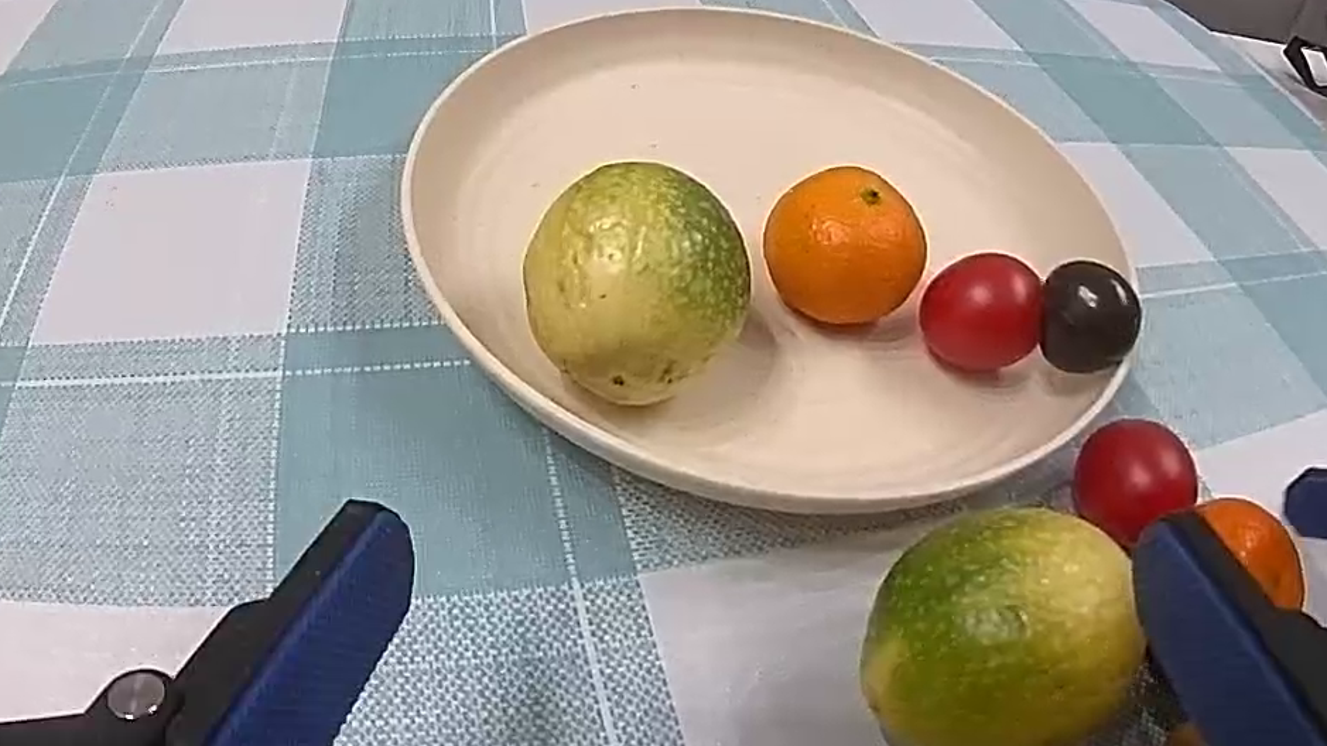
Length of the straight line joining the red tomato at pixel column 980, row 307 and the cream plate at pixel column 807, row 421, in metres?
About 0.049 metres apart.
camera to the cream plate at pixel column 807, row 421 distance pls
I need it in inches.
It's 7.8 inches away.
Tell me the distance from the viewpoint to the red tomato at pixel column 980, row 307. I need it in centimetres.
About 20.1 centimetres from the camera.
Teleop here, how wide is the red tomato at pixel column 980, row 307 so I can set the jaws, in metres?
Maybe 0.030 metres.
